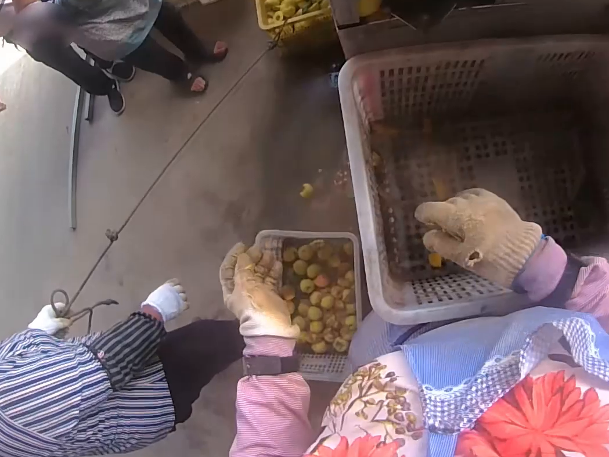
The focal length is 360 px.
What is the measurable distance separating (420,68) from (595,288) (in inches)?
14.88

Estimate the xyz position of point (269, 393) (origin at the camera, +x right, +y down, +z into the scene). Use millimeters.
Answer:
(-42, 187, 373)

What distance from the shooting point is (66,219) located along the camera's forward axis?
1.826 m

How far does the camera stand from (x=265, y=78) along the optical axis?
1.543m

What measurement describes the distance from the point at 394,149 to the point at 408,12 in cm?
35.9

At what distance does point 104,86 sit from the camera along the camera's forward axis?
172.4cm

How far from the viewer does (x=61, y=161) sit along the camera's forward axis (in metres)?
1.832

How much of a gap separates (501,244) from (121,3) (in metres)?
1.398

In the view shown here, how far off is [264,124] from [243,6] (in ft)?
2.538

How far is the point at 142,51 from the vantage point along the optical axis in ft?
5.280

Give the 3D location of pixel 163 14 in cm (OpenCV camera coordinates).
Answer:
(-70.3, -98.3, 138.0)

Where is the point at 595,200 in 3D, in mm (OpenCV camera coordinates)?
(609, -40, 568)

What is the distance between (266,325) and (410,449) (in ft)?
0.812

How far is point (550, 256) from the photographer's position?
0.301 meters

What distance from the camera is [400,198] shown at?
0.687 m

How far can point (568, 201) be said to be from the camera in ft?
1.949

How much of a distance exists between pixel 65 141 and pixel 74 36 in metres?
1.147

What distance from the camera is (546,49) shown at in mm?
394
